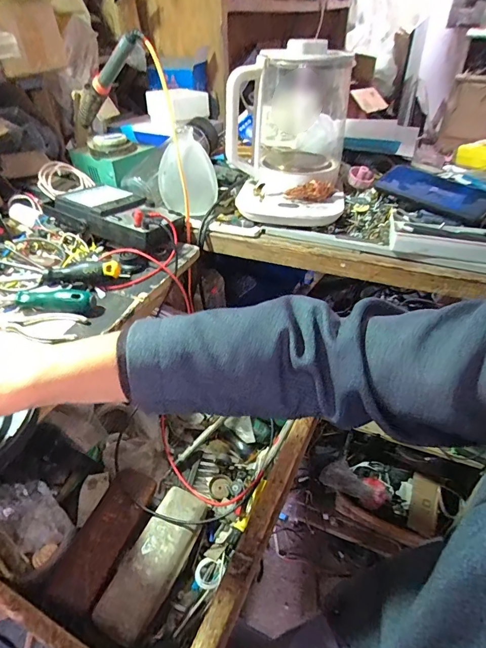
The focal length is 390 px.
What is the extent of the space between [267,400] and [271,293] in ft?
2.25

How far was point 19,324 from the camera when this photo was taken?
0.46 meters

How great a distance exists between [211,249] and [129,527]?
40.9 cm

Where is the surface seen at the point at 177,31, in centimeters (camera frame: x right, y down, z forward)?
(-16.3, -72.9, 97.4)

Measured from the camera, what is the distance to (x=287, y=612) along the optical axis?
92.7 cm

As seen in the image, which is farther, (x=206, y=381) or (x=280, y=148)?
(x=280, y=148)

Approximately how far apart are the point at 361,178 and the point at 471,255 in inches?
8.94

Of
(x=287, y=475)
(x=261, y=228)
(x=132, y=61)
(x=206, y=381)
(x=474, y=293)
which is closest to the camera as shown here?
(x=206, y=381)

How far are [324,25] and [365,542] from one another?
1.81 metres

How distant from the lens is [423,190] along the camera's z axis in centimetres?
58.2

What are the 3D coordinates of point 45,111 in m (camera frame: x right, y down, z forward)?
(-0.372, -0.402, 0.737)

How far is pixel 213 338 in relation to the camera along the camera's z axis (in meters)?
0.31

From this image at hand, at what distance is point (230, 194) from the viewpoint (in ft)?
2.40

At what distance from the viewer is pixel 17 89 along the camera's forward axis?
719mm

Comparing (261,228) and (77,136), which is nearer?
(261,228)

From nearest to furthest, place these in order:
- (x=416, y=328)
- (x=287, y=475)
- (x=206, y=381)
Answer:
(x=416, y=328), (x=206, y=381), (x=287, y=475)

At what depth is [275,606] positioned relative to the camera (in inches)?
36.91

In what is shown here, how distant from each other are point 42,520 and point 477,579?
0.40 metres

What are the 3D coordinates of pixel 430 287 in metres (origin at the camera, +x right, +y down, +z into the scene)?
(0.256, -0.049, 0.534)

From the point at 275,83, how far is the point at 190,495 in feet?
2.00

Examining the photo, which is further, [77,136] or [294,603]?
[294,603]

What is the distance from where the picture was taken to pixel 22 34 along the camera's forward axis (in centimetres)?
59.9

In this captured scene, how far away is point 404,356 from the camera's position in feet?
0.90
